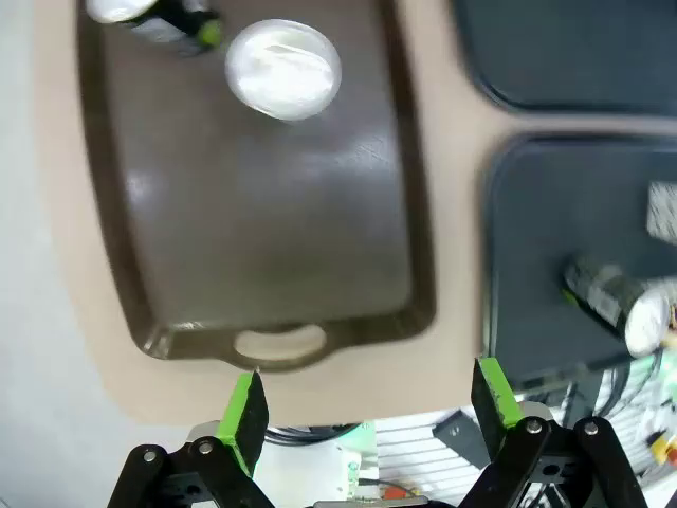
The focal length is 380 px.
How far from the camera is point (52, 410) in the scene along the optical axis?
1.377 feet

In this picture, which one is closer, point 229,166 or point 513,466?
point 513,466

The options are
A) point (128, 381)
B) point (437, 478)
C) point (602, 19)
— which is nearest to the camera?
point (602, 19)

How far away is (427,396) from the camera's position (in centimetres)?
38.6

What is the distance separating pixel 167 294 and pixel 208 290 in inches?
1.75

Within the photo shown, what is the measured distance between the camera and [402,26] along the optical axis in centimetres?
25.5

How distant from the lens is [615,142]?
29.9 cm

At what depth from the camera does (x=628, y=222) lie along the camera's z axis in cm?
32.6

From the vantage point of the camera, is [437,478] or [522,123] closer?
[522,123]

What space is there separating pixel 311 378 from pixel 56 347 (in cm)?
31.9

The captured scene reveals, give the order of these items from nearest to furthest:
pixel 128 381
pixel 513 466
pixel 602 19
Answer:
pixel 513 466, pixel 602 19, pixel 128 381

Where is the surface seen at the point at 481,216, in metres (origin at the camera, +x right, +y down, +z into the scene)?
(0.121, -0.050, 0.323)

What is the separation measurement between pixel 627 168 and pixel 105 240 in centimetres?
51.3

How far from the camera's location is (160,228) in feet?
1.043

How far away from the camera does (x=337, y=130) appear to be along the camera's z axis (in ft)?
0.970

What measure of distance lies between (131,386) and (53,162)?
26.1 cm

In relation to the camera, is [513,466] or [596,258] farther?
[596,258]

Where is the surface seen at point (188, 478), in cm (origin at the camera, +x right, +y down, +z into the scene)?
(-4.1, 5.4, 8.4)

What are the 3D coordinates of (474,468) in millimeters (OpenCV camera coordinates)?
(242, 368, 630)

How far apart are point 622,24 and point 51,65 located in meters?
0.582

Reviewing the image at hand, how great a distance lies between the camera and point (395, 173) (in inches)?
12.13

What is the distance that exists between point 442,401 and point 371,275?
16.8cm

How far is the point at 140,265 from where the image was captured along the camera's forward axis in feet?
1.079
